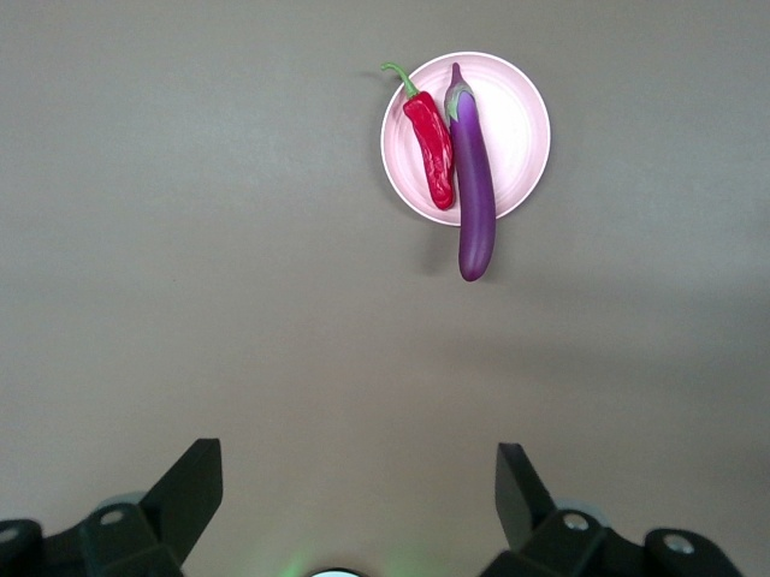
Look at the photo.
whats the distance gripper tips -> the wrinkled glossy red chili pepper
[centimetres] Approximately 44.7 cm.
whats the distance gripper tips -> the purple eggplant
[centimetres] Approximately 42.8 cm.
